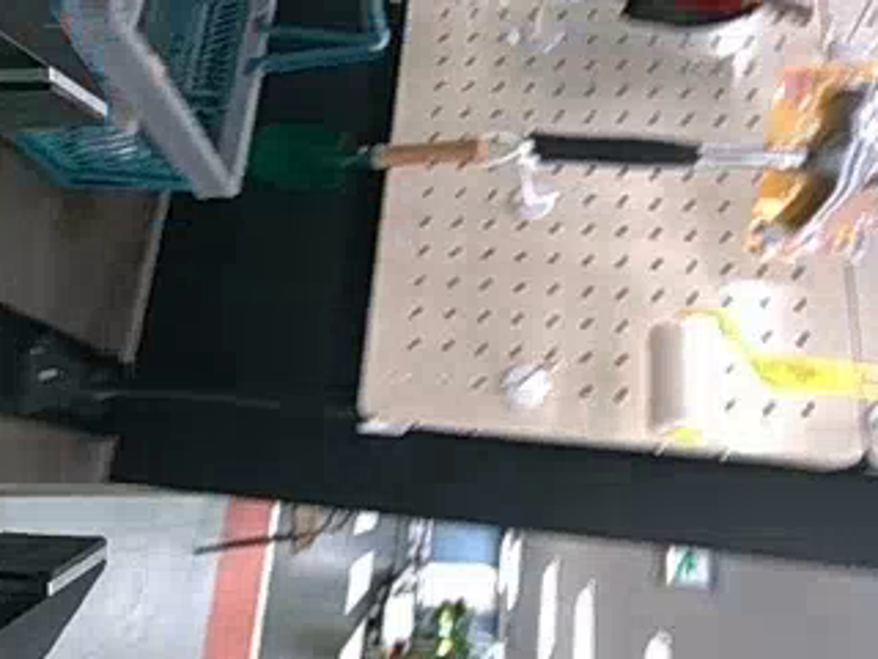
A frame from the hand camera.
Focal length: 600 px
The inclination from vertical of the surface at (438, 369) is 2 degrees.
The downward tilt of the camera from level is 3 degrees.
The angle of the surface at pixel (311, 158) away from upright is 4 degrees.
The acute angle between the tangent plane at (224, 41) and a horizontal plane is 90 degrees.
